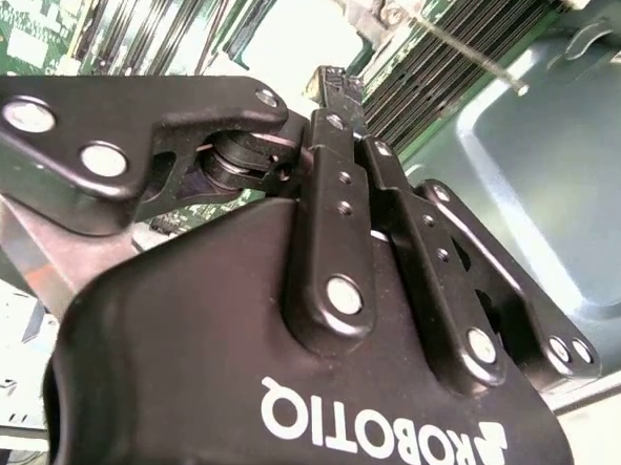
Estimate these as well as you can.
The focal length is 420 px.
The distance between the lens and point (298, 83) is 19.3 centimeters.
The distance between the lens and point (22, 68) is 18.2 centimeters.
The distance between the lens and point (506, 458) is 7.2 centimeters.
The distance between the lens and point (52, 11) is 16.7 centimeters.
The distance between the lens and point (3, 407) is 24.1 centimeters.
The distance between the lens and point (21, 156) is 6.6 centimeters.
